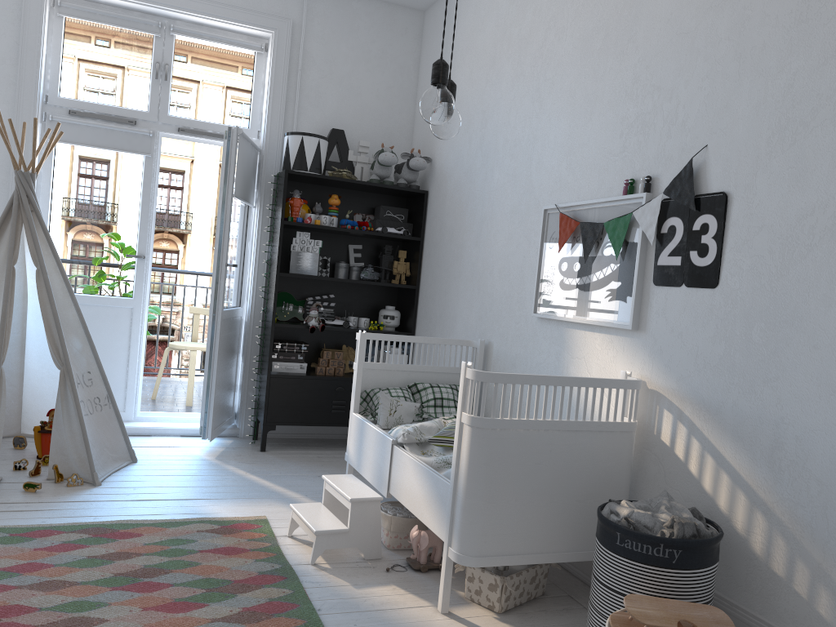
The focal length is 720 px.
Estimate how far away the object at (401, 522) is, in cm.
301.8
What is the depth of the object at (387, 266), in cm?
472.2
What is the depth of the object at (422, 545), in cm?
275.1
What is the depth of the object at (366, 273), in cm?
462.8
